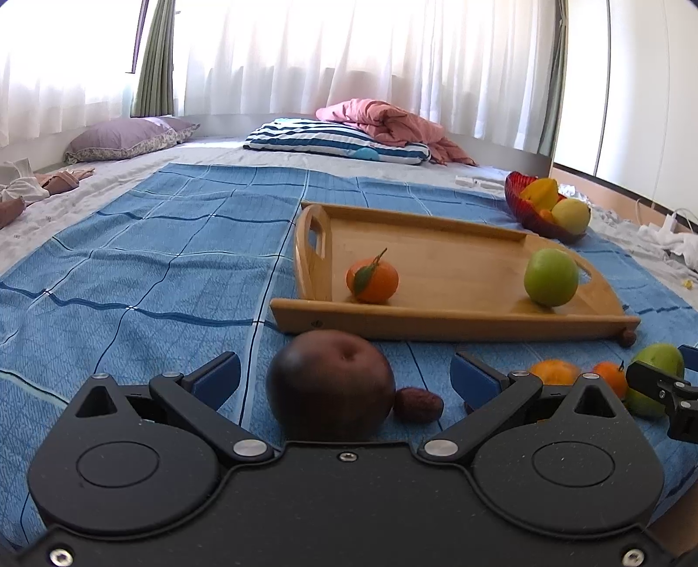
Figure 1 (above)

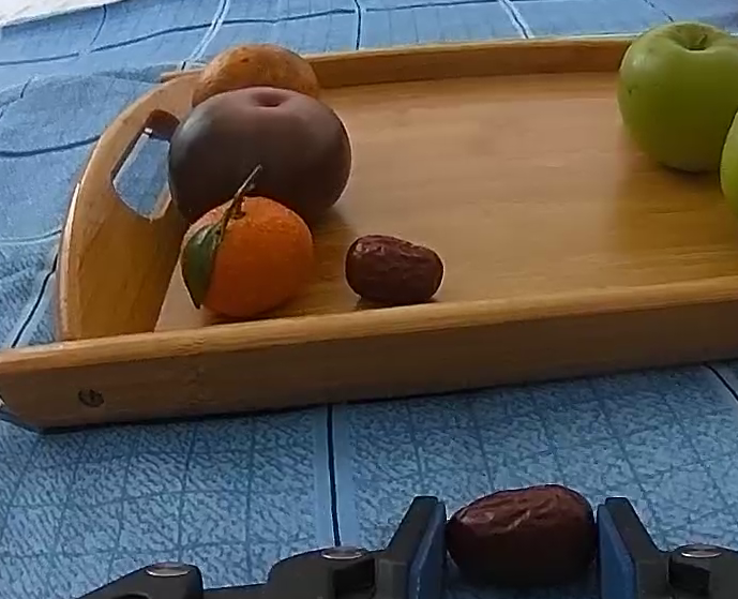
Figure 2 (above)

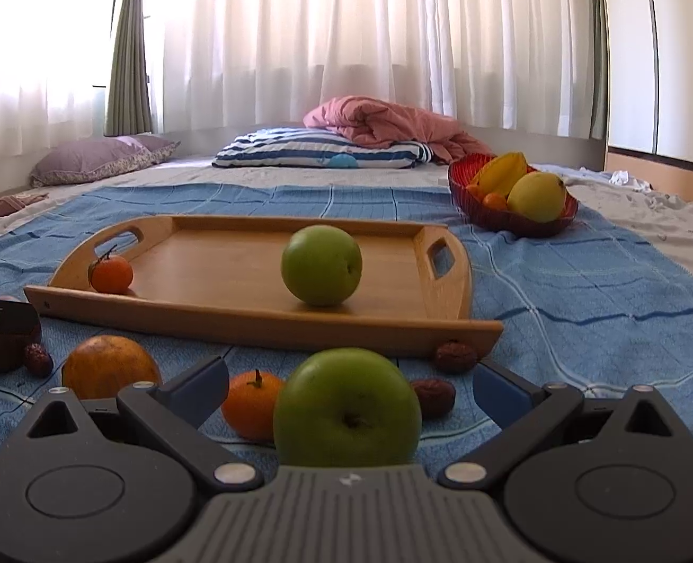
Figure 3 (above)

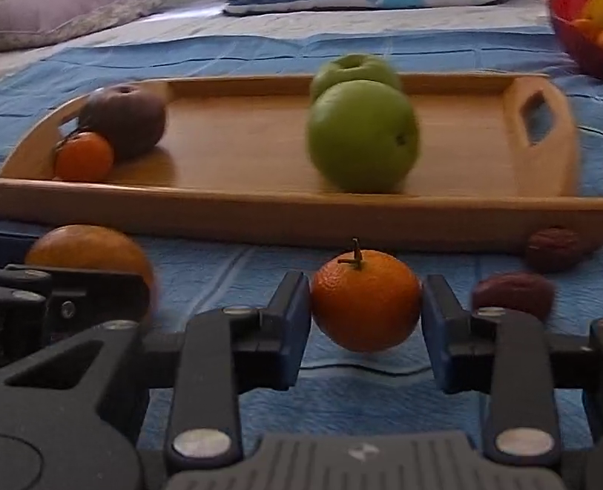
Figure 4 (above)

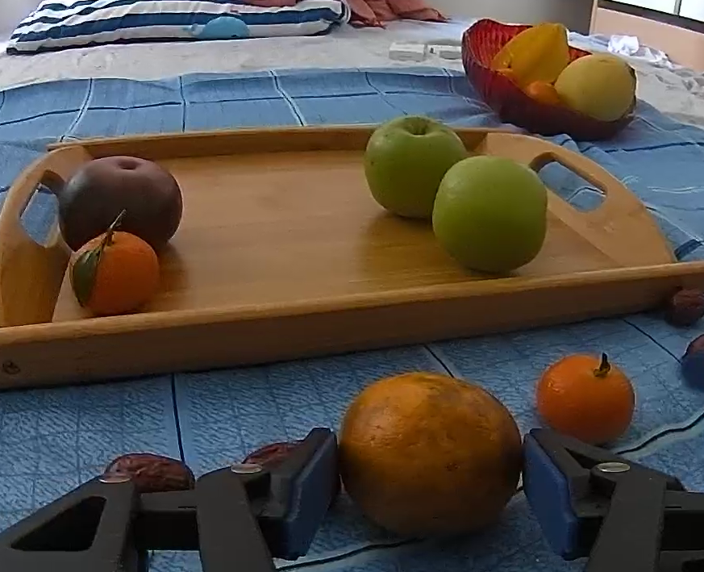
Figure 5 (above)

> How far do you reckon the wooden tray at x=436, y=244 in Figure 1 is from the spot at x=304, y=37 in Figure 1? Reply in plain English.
The 3D distance between the wooden tray at x=436, y=244 in Figure 1 and the spot at x=304, y=37 in Figure 1 comes to 1.558 metres.
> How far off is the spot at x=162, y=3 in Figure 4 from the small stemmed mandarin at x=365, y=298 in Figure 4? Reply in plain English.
The small stemmed mandarin at x=365, y=298 in Figure 4 and the spot at x=162, y=3 in Figure 4 are 1.895 metres apart.
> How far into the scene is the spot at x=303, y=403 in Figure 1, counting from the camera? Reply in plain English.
The distance from the camera to the spot at x=303, y=403 in Figure 1 comes out to 0.133 metres.
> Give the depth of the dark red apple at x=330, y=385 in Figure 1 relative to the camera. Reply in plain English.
From the lens, the dark red apple at x=330, y=385 in Figure 1 is about 0.136 metres away.
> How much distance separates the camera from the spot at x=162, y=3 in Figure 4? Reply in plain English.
The spot at x=162, y=3 in Figure 4 is at a depth of 1.757 metres.
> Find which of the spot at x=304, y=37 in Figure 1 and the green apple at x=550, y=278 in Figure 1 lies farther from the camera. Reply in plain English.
Of the pair the spot at x=304, y=37 in Figure 1 and the green apple at x=550, y=278 in Figure 1, the one farther out is the spot at x=304, y=37 in Figure 1.
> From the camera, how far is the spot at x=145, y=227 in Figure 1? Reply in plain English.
The spot at x=145, y=227 in Figure 1 is at a depth of 0.362 metres.
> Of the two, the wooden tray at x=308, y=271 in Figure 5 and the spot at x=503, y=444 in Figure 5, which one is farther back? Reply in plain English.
Between the wooden tray at x=308, y=271 in Figure 5 and the spot at x=503, y=444 in Figure 5, the one lying at greater depth is the wooden tray at x=308, y=271 in Figure 5.
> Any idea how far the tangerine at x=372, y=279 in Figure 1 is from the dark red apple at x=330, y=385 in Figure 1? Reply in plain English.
The direct distance between the tangerine at x=372, y=279 in Figure 1 and the dark red apple at x=330, y=385 in Figure 1 works out to 0.120 metres.
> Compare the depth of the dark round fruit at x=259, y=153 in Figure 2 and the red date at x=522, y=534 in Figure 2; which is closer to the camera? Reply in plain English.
Between the dark round fruit at x=259, y=153 in Figure 2 and the red date at x=522, y=534 in Figure 2, the lens is nearest to the red date.
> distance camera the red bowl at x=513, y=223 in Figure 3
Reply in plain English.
The picture puts the red bowl at x=513, y=223 in Figure 3 at a depth of 0.512 metres.
